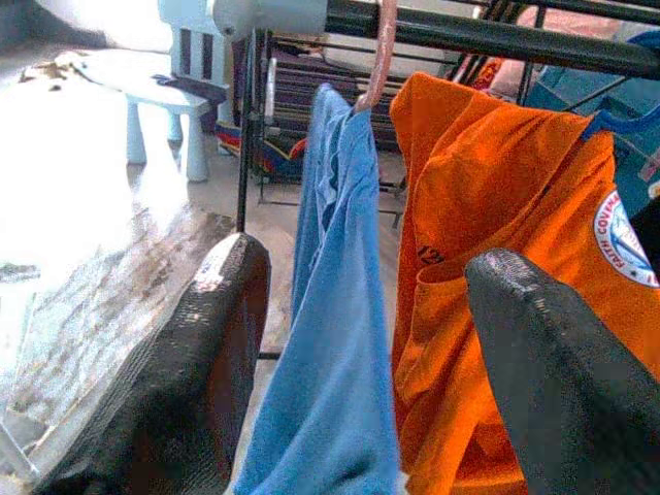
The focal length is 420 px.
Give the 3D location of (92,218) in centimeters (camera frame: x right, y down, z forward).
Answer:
(-69.7, -7.5, 123.1)

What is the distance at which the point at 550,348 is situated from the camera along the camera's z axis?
0.218ft

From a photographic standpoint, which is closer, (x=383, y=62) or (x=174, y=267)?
(x=383, y=62)

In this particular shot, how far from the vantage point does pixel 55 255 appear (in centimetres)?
110.3

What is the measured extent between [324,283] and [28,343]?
92.7 cm

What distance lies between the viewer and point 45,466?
735 millimetres

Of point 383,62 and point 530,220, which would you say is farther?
point 530,220

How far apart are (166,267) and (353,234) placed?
0.98m

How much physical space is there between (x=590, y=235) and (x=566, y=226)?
17 mm

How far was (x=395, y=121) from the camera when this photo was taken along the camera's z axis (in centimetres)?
44.0

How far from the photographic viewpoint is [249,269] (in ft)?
0.27

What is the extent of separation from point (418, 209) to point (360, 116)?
0.545ft

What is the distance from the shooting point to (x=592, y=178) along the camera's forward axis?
29.0 centimetres

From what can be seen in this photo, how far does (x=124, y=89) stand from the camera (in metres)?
1.32

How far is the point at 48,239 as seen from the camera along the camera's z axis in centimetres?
114.1

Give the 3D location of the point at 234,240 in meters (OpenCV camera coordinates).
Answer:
(-0.021, -0.001, 0.094)

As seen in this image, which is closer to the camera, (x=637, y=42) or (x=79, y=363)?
(x=637, y=42)

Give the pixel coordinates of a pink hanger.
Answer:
[385, 41]
